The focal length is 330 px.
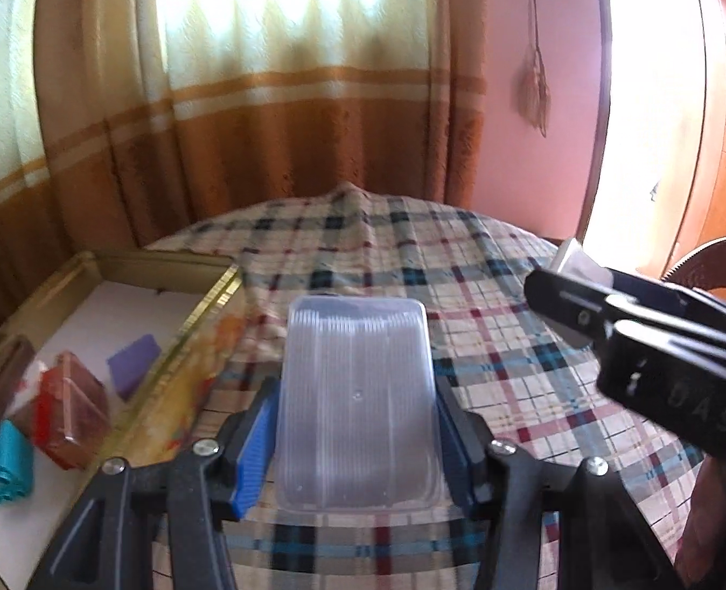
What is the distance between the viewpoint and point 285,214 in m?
0.383

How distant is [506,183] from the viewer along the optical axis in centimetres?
79.3

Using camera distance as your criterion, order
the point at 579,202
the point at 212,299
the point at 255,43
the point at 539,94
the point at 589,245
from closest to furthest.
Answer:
the point at 212,299
the point at 255,43
the point at 539,94
the point at 579,202
the point at 589,245

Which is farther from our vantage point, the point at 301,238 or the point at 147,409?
the point at 301,238

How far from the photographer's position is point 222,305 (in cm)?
19.6

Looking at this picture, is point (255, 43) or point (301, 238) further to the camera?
point (255, 43)

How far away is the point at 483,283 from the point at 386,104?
48.8cm

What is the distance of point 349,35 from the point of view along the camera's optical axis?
1.562 feet

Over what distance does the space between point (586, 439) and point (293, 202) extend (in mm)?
401

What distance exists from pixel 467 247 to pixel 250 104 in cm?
48.4

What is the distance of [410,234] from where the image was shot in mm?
336

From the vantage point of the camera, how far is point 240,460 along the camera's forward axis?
0.070m

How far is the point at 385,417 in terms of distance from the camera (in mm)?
101

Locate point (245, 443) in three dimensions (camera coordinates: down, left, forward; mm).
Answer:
(39, 31, 76)

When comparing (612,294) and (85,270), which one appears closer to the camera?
(612,294)

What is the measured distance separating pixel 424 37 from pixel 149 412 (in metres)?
0.664

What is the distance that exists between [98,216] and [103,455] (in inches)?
26.77

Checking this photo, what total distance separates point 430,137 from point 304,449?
613mm

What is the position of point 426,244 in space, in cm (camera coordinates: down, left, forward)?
(-5.0, -6.4, 32.2)

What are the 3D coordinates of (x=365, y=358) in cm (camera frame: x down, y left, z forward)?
(2.2, -0.1, 11.2)

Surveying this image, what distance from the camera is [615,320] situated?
8.0cm

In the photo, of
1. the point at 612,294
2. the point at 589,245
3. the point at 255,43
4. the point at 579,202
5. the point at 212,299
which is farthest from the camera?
the point at 589,245

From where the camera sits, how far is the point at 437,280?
0.915ft
